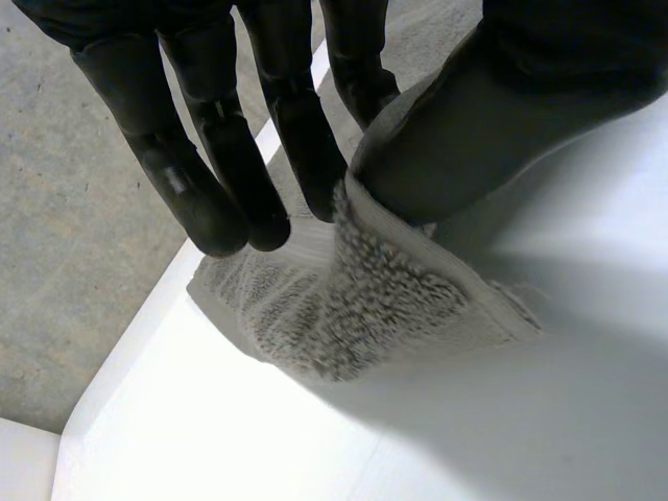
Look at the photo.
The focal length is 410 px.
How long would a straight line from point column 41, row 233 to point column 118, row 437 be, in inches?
12.7 in

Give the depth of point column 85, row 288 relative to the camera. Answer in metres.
0.571 m

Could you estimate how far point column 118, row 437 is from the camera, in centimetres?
36.4 cm

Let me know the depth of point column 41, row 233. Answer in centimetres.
53.7 cm

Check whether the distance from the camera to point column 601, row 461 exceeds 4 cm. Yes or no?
yes

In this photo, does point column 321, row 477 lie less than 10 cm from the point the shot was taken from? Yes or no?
no

